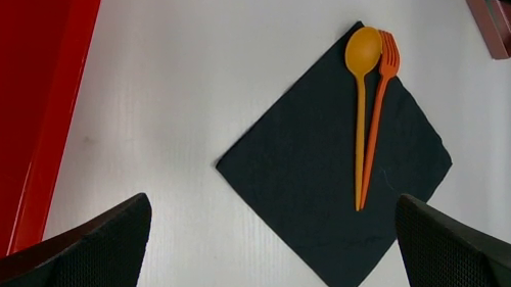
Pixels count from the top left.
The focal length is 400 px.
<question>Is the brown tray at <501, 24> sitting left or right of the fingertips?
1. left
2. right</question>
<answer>2</answer>
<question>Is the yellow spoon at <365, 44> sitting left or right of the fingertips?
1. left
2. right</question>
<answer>2</answer>
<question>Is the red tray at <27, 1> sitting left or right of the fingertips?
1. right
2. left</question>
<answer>2</answer>
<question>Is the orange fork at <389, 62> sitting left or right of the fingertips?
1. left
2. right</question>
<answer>2</answer>
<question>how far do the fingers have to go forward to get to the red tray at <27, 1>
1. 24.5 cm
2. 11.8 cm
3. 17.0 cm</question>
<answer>3</answer>
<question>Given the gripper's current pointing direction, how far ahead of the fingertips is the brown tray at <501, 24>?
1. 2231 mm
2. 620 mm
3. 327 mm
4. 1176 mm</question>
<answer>3</answer>
